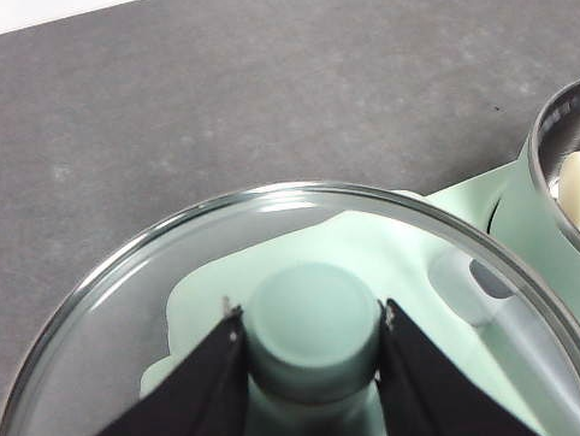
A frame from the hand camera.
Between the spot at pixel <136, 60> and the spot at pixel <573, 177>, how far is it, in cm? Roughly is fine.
About 40 centimetres, straight-line.
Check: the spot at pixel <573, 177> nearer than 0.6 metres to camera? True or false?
True.
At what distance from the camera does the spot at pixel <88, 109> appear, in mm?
The camera is 483 millimetres from the spot at pixel <88, 109>.
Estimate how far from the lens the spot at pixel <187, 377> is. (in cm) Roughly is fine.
The camera is 9 centimetres from the spot at pixel <187, 377>.
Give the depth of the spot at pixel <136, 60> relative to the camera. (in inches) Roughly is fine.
Roughly 20 inches from the viewpoint.
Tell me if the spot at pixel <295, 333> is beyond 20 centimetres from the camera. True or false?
False.
